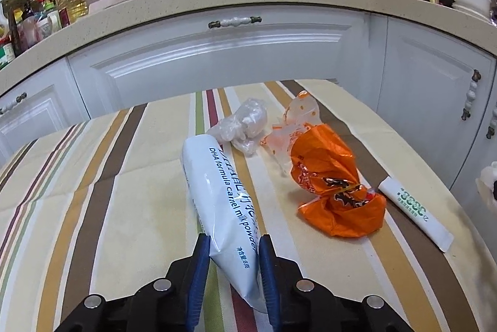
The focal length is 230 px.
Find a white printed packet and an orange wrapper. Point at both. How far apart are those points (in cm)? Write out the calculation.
White printed packet: pixel (220, 198), depth ≈ 13.4 cm
Orange wrapper: pixel (344, 208), depth ≈ 15.0 cm
Gap in the image plane ≈ 8.5 cm
Depth gap = 15.0 − 13.4 = 1.6 cm
Total distance = √(gap in the image plane² + depth gap²) = √(8.5² + 1.6²) = 8.6 cm
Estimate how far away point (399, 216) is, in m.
0.163
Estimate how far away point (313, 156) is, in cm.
14.5
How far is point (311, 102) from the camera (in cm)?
23.7
